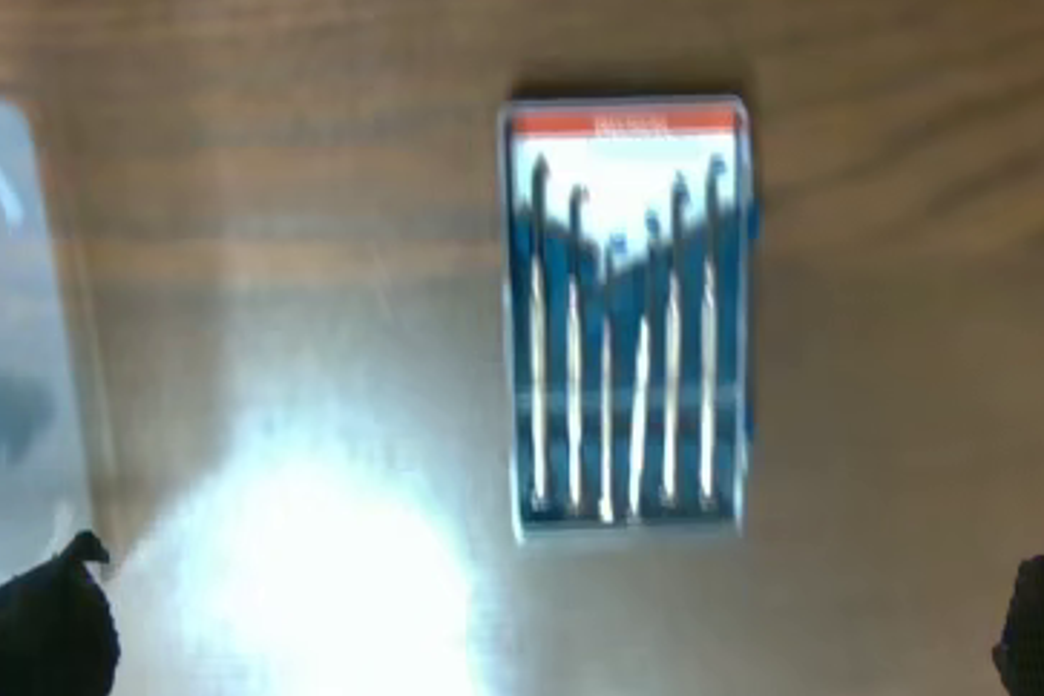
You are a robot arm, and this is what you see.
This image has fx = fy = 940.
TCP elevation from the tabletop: 7.6 inches
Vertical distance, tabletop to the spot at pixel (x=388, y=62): 0.0 inches
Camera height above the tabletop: 10.9 inches
